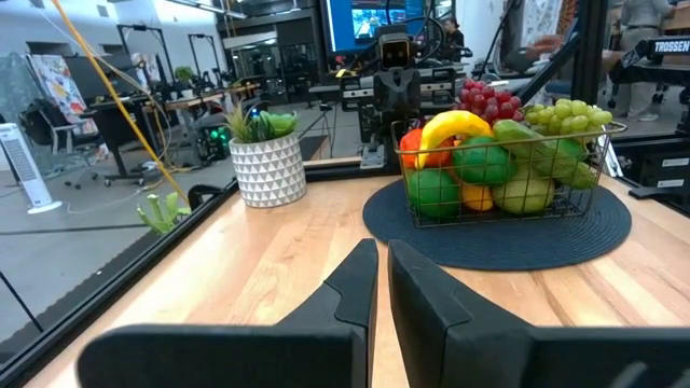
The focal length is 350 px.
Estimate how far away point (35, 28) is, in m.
4.478
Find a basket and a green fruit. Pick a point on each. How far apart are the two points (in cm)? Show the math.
Basket: pixel (523, 182), depth: about 46.0 cm
Green fruit: pixel (432, 188), depth: about 47.2 cm
Gap in the image plane: about 11.8 cm
Depth gap = 47.2 - 46.0 = 1.2 cm
Distance = sqrt(gap in the image plane^2 + depth gap^2) = sqrt(11.8^2 + 1.2^2) = 11.9 cm
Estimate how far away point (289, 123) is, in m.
0.658
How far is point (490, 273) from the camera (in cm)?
39.1
